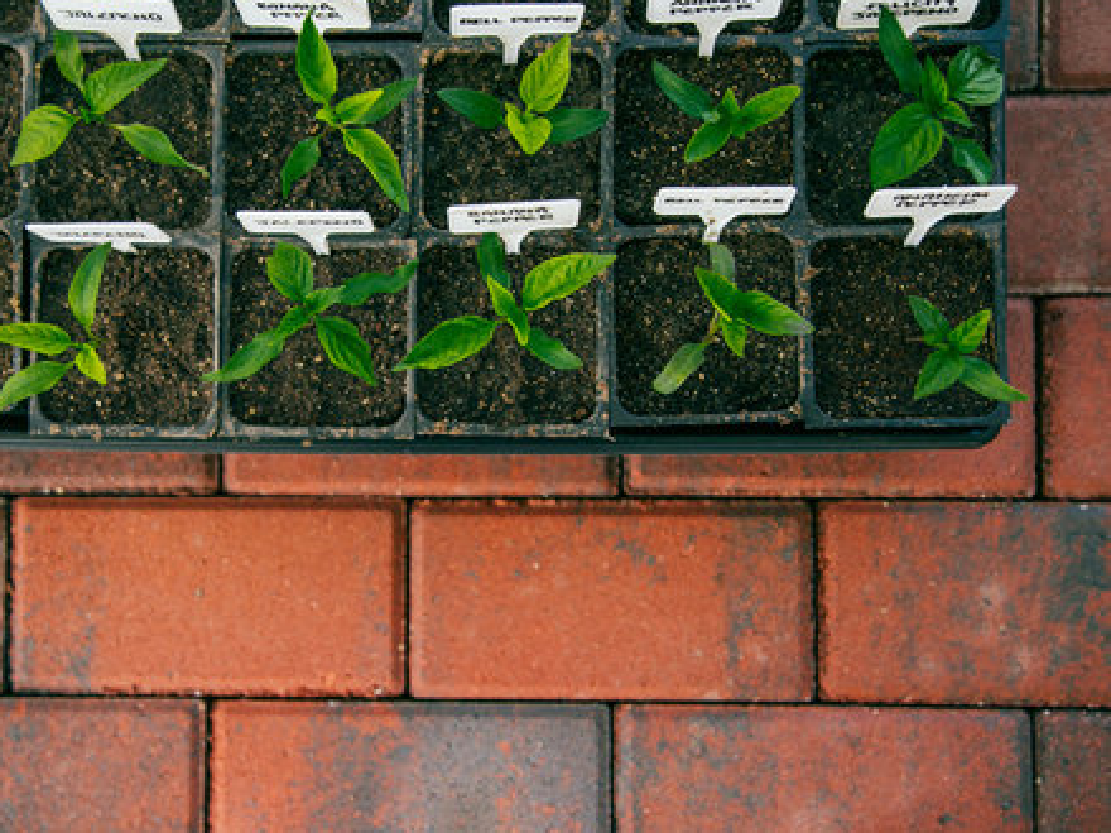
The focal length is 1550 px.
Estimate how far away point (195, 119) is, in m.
0.727
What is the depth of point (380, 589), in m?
0.828
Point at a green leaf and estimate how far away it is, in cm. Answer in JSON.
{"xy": [450, 344], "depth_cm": 66.9}
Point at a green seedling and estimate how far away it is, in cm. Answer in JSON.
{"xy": [508, 311], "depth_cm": 67.9}
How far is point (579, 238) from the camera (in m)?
0.719
